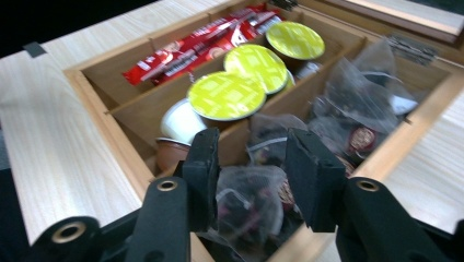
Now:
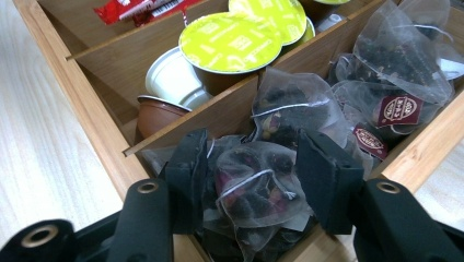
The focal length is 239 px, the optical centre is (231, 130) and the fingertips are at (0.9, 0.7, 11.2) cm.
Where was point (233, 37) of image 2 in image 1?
[228, 92]
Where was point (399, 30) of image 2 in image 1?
[354, 79]
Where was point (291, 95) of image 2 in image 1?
[276, 132]
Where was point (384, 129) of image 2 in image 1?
[352, 155]
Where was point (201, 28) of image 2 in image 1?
[204, 86]
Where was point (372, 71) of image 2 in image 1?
[338, 110]
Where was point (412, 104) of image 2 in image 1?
[370, 134]
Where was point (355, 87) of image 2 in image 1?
[328, 122]
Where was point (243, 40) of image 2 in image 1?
[235, 94]
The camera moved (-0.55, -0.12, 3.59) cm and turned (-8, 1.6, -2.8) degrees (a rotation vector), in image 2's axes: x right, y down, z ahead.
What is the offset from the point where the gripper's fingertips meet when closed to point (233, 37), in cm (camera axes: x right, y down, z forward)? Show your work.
In image 1: (228, 92)
Lens distortion: small
With the camera's turn undone = (228, 92) rotated by (8, -1.6, 2.8) degrees = (224, 56)
Parallax in y = 56 - 37 = 19 px
Pixels from centre = 56 - 130 = -74 px
Depth = (focal length * move down - pixels from centre * move ahead) / parallax = (239 * (-0.12) - (-74) * 3.59) / 19 = (-28.68 - (-265.66)) / 19 = 236.98 / 19 = 12.5 cm
Right of the camera = (x - centre x) * depth / focal length = (233 - 231) * 12.5 / 239 = 0.1 cm
Down from the camera = (y - centre y) * depth / focal length = (37 - 130) * 12.5 / 239 = -4.9 cm
From the fingertips = (right, down, depth) - fingertips = (0.1, -4.9, 12.5) - (0.9, 0.7, 11.2) = (-0.8, -5.6, 1.3) cm
Between the fingers? no
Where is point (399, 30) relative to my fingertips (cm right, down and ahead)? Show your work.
In image 1: (354, 79)
Lens distortion: small
With the camera's turn undone = (354, 79) rotated by (8, -1.6, 2.8) degrees = (353, 50)
Parallax in x = 353 - 399 = -46 px
Pixels from centre = 353 - 231 = 122 px
Depth = (focal length * move right - pixels from centre * move ahead) / parallax = (239 * (-0.55) - 122 * 3.59) / (-46) = (-131.45 - 437.98) / (-46) = -569.43 / (-46) = 12.4 cm
Right of the camera = (x - centre x) * depth / focal length = (399 - 231) * 12.4 / 239 = 8.7 cm
Down from the camera = (y - centre y) * depth / focal length = (30 - 130) * 12.4 / 239 = -5.2 cm
From the fingertips = (right, down, depth) - fingertips = (8.7, -5.2, 12.4) - (0.9, 0.7, 11.2) = (7.8, -5.9, 1.2) cm
Between the fingers? no
